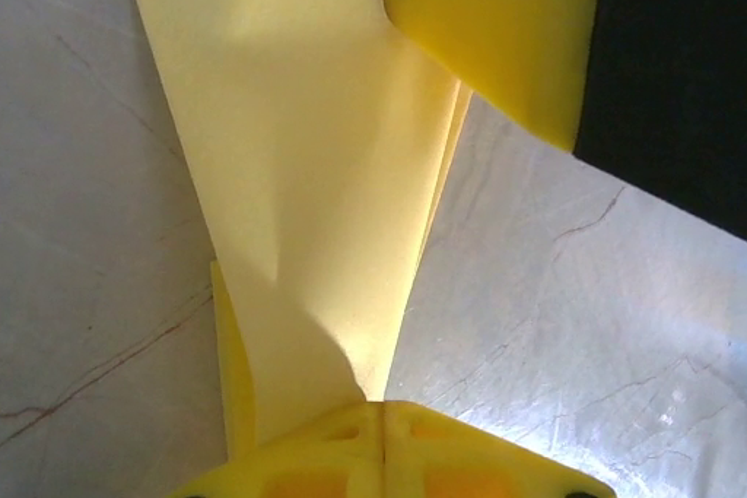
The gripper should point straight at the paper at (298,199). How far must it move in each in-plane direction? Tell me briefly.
Translate 0.5 in left and 1.5 in up.
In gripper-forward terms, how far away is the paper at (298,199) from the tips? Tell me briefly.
Around 0.4 in to go.
